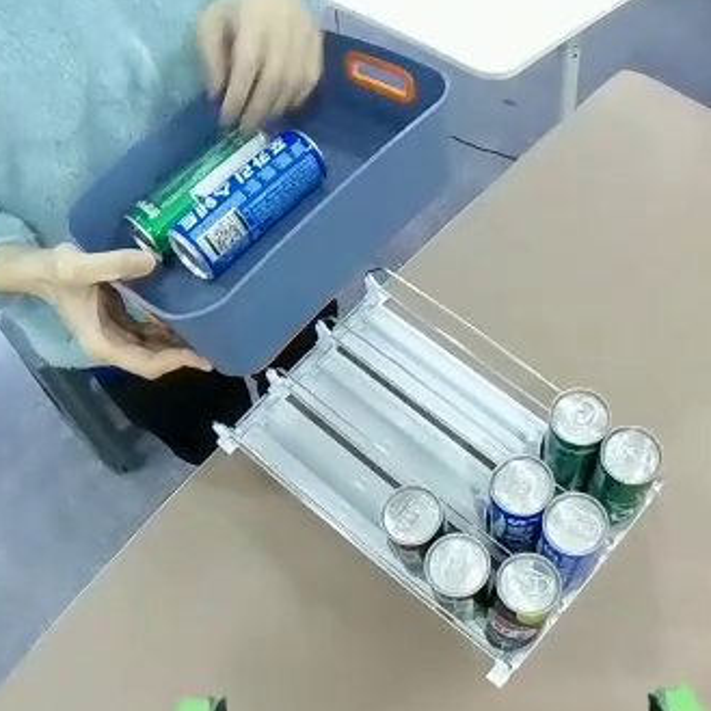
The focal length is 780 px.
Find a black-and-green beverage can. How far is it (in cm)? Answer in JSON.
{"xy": [580, 418], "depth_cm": 62.9}
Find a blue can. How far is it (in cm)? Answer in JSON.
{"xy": [288, 169], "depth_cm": 57.2}
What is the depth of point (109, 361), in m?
0.528
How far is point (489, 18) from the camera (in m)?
1.047
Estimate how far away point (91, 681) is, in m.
0.704
